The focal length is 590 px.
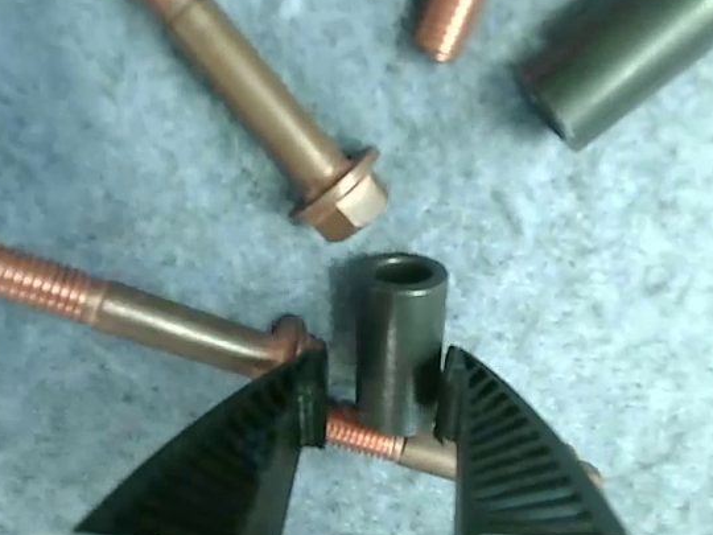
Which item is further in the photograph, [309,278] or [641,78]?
[309,278]

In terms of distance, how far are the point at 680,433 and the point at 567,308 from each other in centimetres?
4.4

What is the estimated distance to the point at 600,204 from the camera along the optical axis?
0.365ft

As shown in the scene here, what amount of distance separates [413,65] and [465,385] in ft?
0.188

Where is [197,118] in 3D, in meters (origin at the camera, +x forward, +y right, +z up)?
(0.107, -0.029, 0.027)

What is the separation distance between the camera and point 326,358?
12.4 centimetres

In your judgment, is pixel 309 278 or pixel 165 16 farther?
pixel 309 278

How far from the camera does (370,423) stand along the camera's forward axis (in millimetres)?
123

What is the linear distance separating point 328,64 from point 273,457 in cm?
6.7

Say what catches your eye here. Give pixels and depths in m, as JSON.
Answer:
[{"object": "copper bolt", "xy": [161, 320], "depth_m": 0.117}, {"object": "dark sleeve", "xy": [398, 328], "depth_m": 0.110}]

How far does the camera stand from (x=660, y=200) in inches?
4.36

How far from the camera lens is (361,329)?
116 mm

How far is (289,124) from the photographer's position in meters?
0.098

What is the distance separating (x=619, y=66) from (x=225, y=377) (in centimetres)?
9.8

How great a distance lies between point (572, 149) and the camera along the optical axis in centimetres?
9.8

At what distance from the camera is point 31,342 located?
0.131m

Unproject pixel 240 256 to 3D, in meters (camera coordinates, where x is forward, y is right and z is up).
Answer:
(0.119, -0.023, 0.002)
